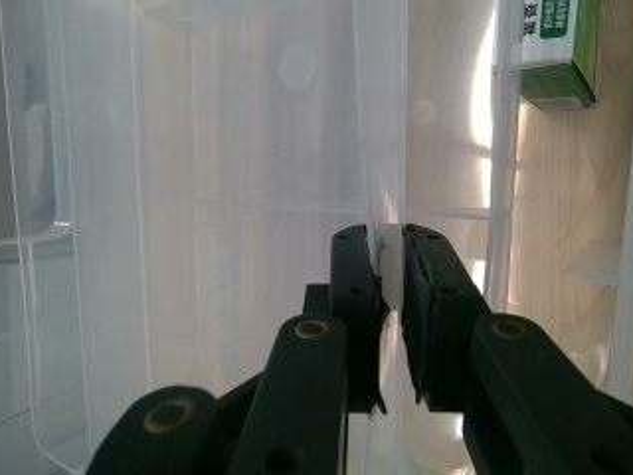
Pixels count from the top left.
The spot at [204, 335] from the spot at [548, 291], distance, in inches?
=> 7.9
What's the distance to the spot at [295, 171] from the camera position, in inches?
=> 8.0
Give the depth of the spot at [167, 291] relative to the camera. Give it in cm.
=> 27.0
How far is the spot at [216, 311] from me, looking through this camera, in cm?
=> 25.4
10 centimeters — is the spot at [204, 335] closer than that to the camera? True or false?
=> false
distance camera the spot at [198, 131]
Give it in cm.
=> 24.0
